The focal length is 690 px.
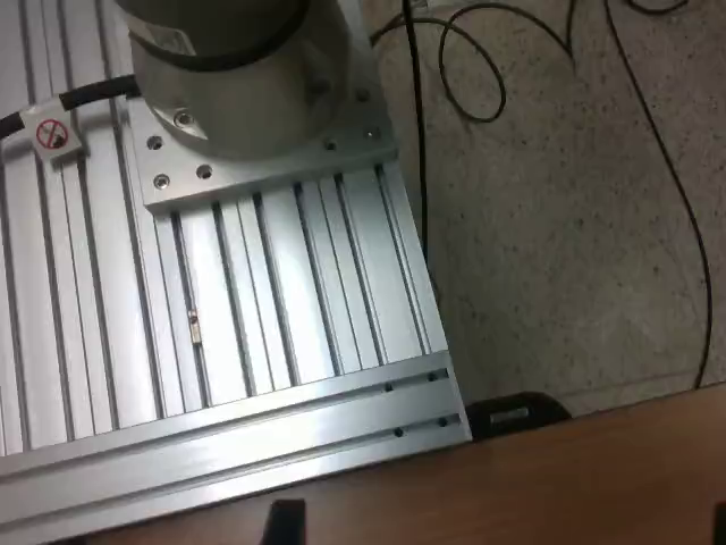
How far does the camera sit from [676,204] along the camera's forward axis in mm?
1320

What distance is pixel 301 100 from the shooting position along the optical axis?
0.45 m

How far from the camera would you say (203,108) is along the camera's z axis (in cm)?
44.2

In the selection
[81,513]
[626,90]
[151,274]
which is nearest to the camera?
[81,513]

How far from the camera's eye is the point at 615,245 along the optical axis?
1.30m

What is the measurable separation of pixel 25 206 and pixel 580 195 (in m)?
1.06

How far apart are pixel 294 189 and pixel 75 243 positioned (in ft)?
0.53

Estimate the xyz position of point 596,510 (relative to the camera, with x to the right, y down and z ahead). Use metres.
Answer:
(0.163, 0.164, 0.486)

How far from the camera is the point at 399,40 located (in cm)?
141.5

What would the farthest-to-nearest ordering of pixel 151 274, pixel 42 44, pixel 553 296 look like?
pixel 553 296, pixel 42 44, pixel 151 274

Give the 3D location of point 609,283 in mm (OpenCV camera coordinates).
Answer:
(457, 16, 1287)

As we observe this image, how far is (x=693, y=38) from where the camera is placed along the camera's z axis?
55.55 inches

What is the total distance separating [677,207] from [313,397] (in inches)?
42.87

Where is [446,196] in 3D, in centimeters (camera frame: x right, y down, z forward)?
(16.4, -15.1, 134.7)

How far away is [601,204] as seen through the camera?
1.33m

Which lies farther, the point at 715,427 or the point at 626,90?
the point at 626,90

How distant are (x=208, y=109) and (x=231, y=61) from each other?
0.05 meters

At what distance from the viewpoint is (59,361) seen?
0.48m

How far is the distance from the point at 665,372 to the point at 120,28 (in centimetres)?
107.1

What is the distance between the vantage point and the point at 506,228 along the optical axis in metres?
1.32

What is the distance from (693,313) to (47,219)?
112.9 cm

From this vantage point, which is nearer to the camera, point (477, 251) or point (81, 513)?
point (81, 513)
